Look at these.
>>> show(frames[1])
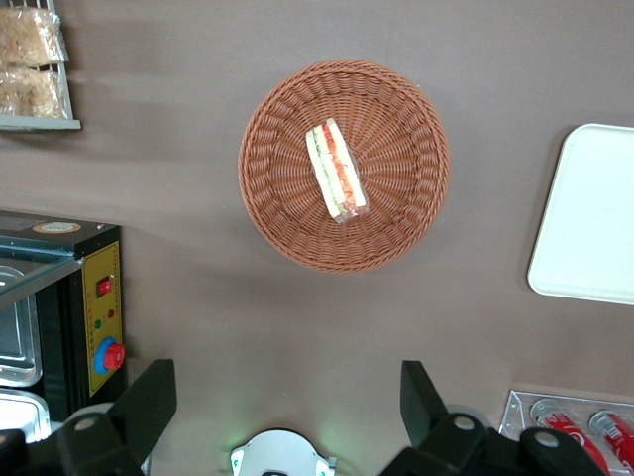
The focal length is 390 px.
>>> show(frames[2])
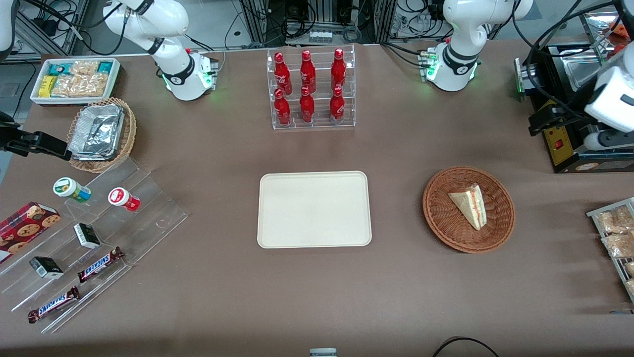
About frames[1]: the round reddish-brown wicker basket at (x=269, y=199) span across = 293 mm
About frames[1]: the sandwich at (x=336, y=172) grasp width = 52 mm
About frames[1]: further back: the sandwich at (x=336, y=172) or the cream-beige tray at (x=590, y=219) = The cream-beige tray
